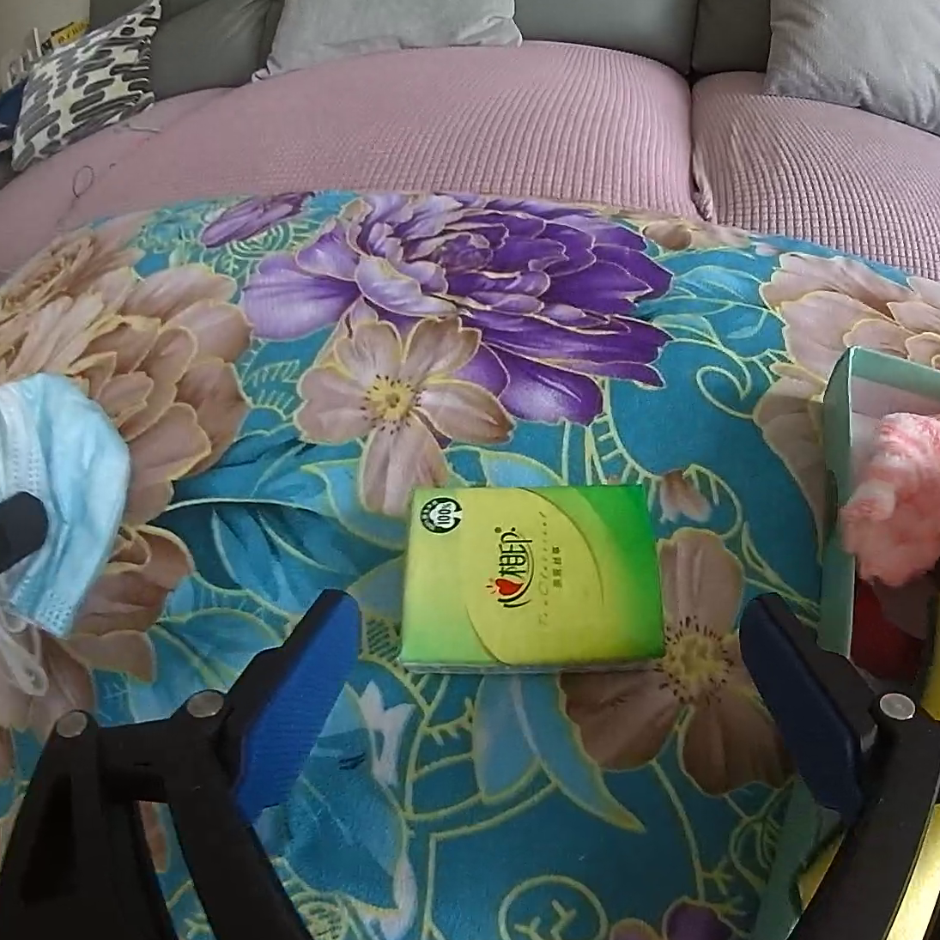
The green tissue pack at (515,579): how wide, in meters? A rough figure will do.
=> 0.06 meters
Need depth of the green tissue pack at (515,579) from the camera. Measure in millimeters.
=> 122 millimeters
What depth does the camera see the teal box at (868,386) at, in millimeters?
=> 164 millimeters
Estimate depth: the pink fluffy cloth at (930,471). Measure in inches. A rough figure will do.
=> 4 inches
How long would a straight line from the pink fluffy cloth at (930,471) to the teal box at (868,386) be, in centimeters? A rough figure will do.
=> 6 centimeters
